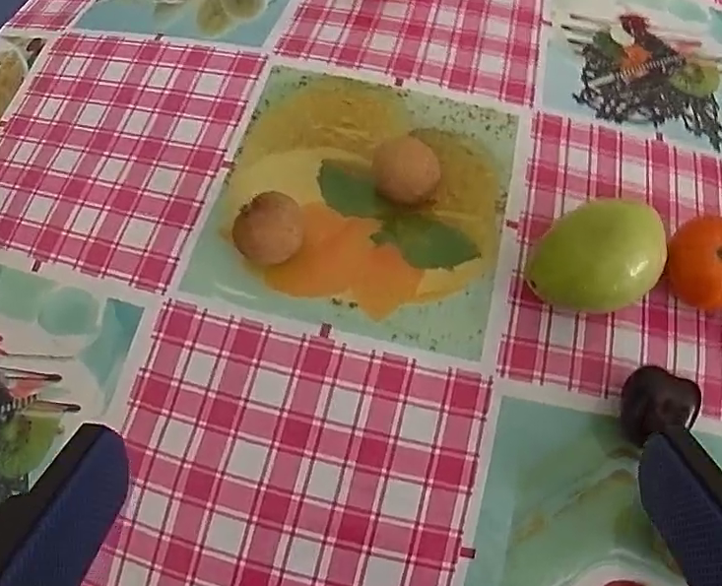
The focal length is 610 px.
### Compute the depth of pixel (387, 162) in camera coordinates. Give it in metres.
0.219 metres

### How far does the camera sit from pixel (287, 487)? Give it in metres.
0.191 metres

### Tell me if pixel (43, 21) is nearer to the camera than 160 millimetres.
No

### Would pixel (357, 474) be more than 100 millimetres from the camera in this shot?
Yes

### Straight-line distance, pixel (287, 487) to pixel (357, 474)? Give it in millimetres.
23 millimetres

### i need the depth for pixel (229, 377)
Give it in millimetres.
206 millimetres

